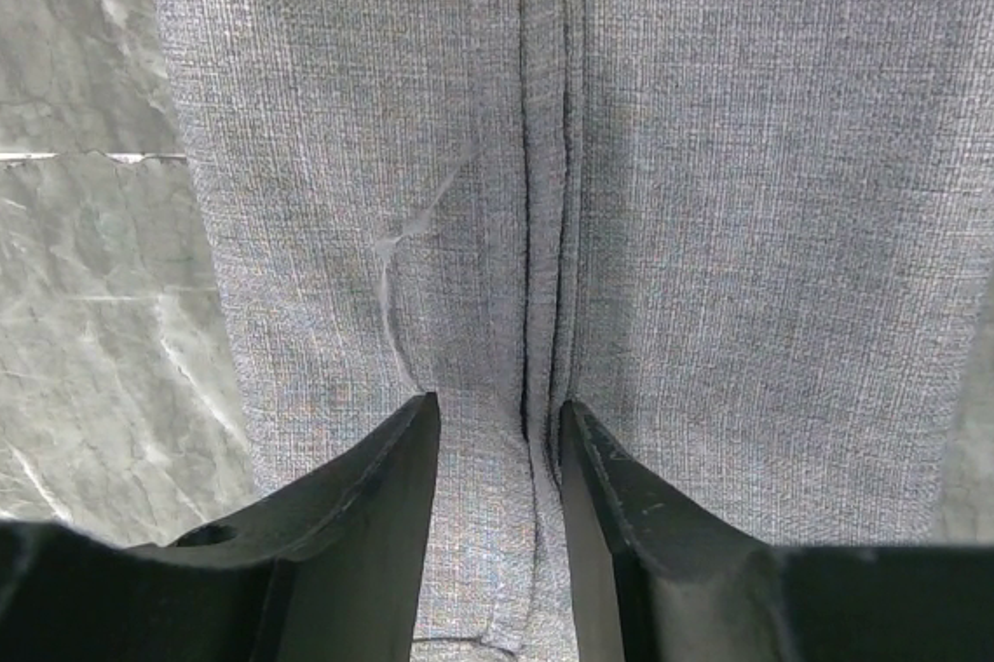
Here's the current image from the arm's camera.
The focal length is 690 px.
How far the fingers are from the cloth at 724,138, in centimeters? 7.4
